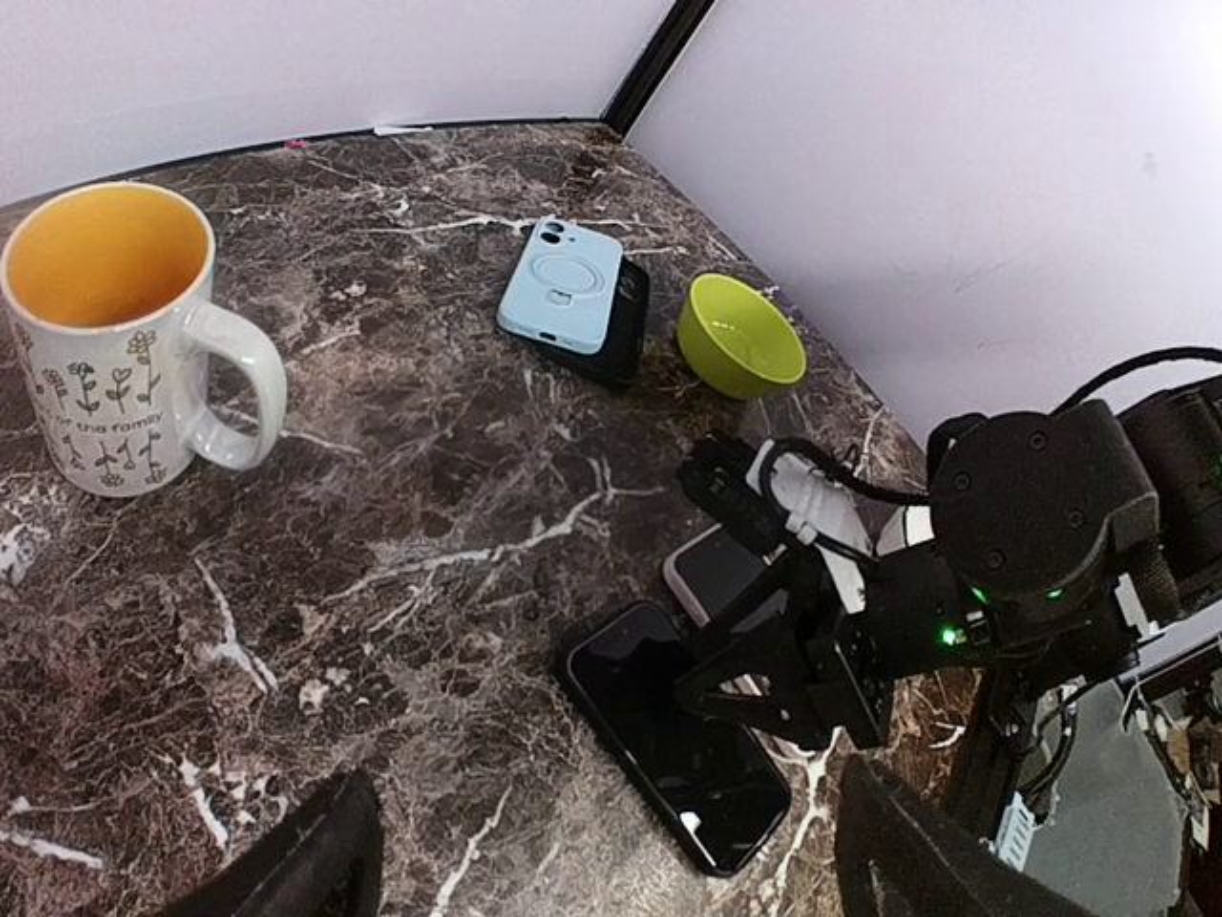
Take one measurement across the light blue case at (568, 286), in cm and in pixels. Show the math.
True size: about 7.4 cm
Edges: (515, 269), (611, 301)
Size in the image = sqrt((611 - 515)^2 + (301 - 269)^2) = 101 px
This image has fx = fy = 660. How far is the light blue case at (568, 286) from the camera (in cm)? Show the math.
Depth = focal length * true size / size in the image = 660 * 7.4 / 101 = 48.4 cm
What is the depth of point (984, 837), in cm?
38.4
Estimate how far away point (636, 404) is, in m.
0.463
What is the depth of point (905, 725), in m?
0.414
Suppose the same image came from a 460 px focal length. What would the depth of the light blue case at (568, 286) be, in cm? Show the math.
Depth = focal length * true size / size in the image = 460 * 7.4 / 101 = 33.7 cm
